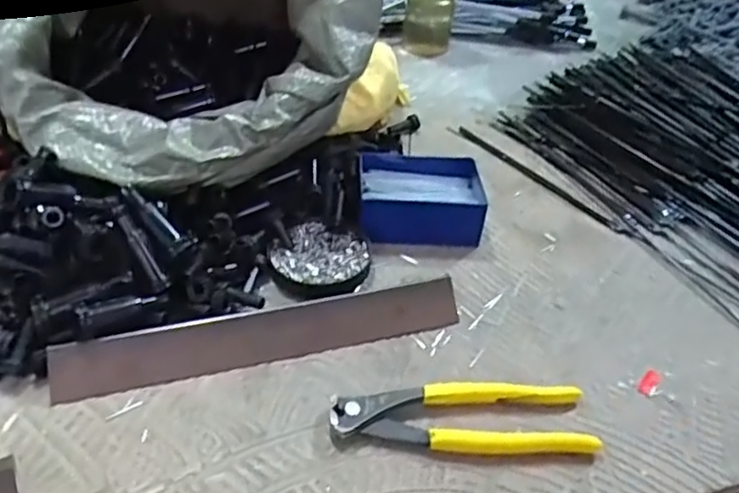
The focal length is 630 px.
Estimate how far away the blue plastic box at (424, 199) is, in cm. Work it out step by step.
Edges: (360, 201), (487, 201)
Physical span across the line of sight ≈ 11.5 cm
Apparent span = 487 − 360 = 127 px
Depth = focal length × physical span ÷ apparent span = 630 × 11.5 ÷ 127 = 57.0 cm
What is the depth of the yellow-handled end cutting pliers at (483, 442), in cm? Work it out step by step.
Edges: (333, 436), (596, 436)
Physical span across the line of sight ≈ 16.4 cm
Apparent span = 596 − 333 = 263 px
Depth = focal length × physical span ÷ apparent span = 630 × 16.4 ÷ 263 = 39.3 cm
